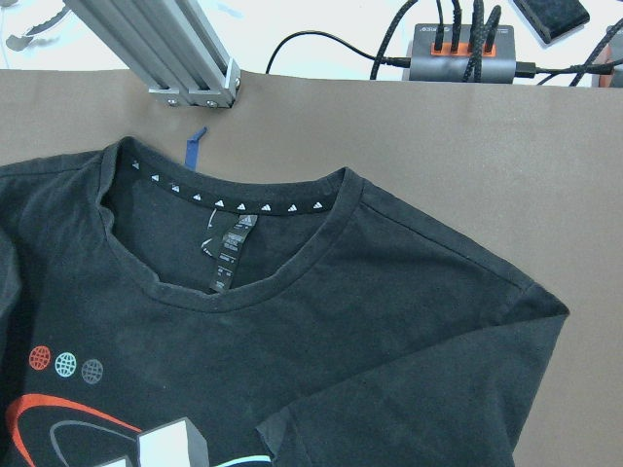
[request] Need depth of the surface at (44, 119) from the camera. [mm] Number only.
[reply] 389
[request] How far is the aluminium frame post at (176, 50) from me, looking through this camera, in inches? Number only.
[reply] 11.5
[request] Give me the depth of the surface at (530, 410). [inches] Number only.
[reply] 11.1
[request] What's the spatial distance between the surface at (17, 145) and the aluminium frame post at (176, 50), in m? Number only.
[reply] 0.199
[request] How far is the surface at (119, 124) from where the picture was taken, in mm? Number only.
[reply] 374
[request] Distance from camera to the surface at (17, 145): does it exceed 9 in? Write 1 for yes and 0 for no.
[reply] 1
